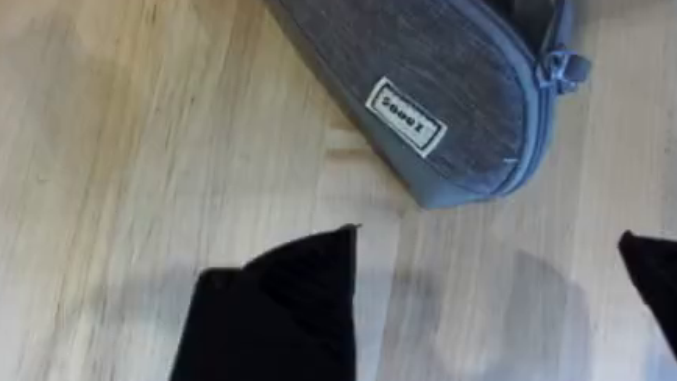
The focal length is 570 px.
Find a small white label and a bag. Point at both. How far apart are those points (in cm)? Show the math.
Small white label: at (401, 114), depth ≈ 25.4 cm
Bag: at (425, 14), depth ≈ 21.8 cm
Offset in the image plane ≈ 3.2 cm
Depth offset = 25.4 − 21.8 = 3.6 cm
Straight-line distance = √(offset in the image plane² + depth offset²) = √(3.2² + 3.6²) = 4.8 cm
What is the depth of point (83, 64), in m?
0.29
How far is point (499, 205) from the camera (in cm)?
29.8
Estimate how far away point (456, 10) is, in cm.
21.0
